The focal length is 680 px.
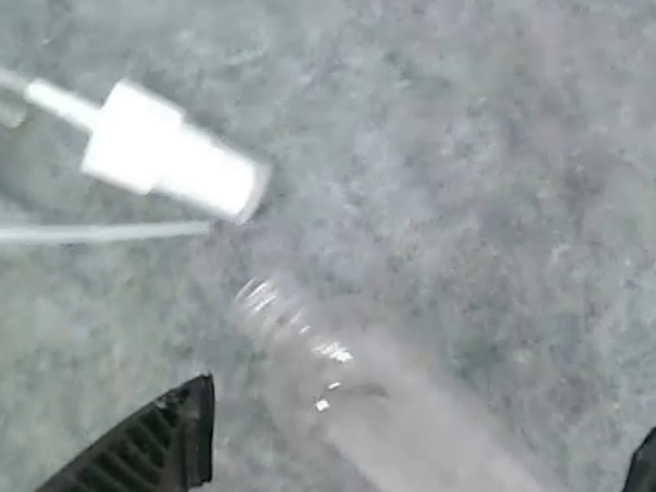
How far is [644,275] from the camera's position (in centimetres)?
22.6

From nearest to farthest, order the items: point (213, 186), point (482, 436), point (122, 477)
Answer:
point (122, 477)
point (213, 186)
point (482, 436)

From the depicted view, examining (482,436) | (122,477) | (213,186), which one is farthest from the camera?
(482,436)

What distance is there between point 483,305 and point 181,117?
105 millimetres

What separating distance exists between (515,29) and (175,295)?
12.7 cm

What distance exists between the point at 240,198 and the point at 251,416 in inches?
2.43

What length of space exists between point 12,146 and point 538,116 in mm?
150

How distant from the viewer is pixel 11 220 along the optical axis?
17.1 centimetres

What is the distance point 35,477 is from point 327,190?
11.1 cm

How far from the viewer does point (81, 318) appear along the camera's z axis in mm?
176

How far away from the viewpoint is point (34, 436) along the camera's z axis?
0.17 metres

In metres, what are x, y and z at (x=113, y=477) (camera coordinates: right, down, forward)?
(-0.032, 0.035, 0.099)

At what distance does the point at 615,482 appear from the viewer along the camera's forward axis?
0.23 meters

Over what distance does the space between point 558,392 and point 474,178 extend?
0.07 metres

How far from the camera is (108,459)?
103 millimetres

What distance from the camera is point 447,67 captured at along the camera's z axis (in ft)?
0.68

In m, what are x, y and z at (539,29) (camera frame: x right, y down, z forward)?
(0.063, -0.064, 0.215)

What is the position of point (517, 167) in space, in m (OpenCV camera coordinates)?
(0.057, -0.023, 0.213)

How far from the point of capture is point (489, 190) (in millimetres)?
210

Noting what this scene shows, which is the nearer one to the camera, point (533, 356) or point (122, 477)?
point (122, 477)

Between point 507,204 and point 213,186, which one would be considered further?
point 507,204

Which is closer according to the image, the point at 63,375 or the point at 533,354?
the point at 63,375

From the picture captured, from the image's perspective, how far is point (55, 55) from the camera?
17.4 centimetres
